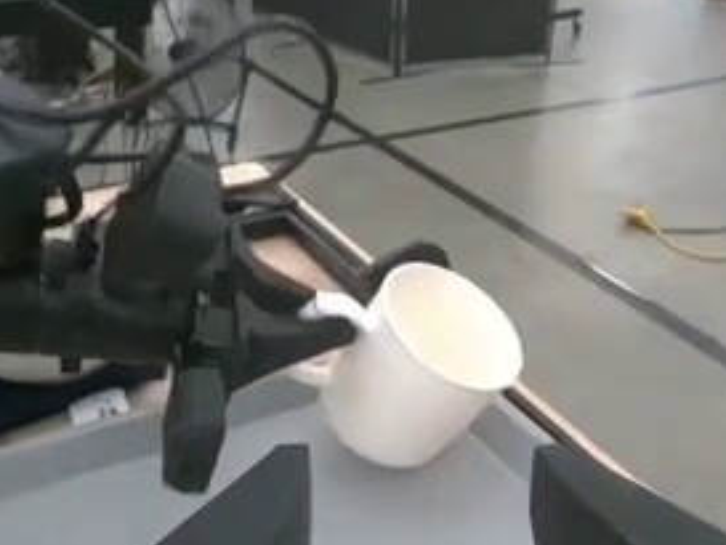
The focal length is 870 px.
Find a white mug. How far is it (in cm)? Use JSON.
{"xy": [421, 362], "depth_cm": 44.1}
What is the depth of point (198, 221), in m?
0.37
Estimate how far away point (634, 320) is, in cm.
232.4
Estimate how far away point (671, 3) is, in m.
5.44
